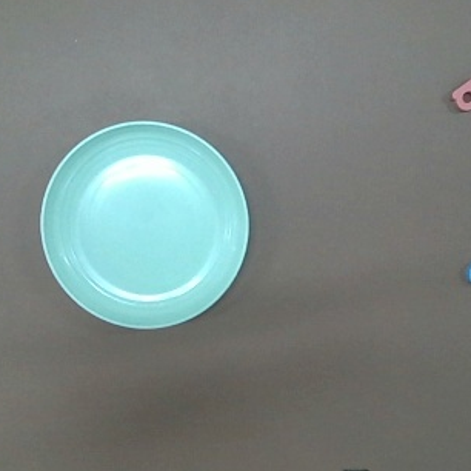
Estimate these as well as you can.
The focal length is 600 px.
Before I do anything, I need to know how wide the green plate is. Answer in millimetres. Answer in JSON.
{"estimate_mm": 199}

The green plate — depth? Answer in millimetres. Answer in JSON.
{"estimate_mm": 587}

